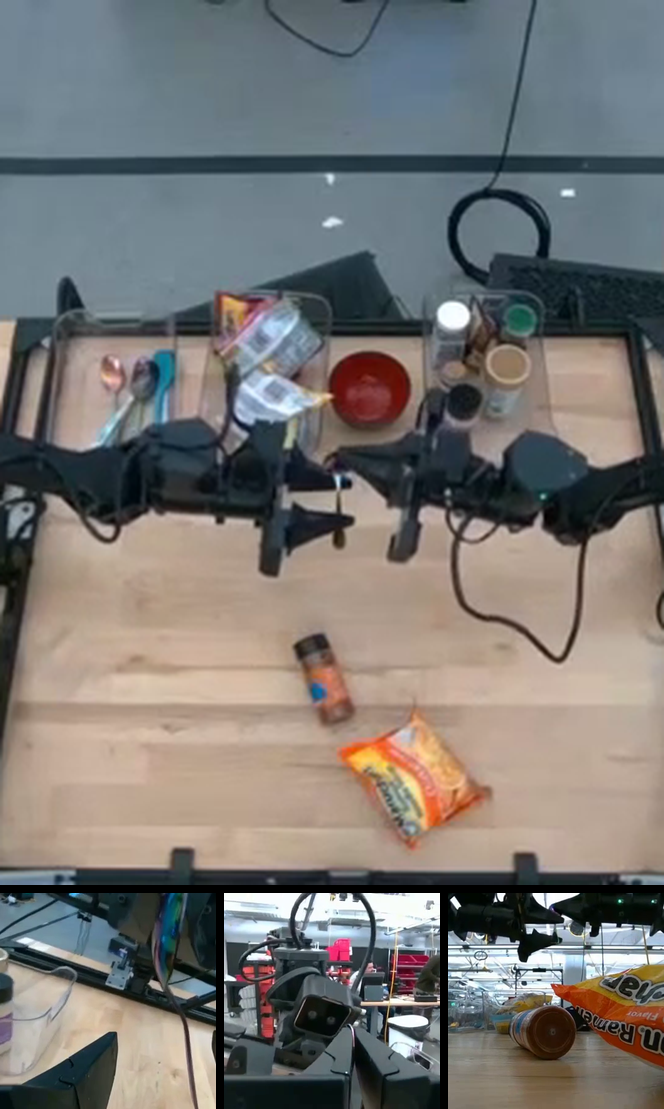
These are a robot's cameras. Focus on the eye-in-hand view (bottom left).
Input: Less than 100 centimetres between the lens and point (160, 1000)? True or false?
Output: true
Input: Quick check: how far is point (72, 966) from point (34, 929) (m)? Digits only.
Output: 2.975
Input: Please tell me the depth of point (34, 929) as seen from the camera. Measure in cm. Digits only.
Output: 327.1
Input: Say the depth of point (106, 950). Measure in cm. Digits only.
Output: 325.7
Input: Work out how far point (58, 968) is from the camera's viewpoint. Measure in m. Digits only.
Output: 0.585
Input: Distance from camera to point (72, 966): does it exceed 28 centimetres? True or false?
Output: true
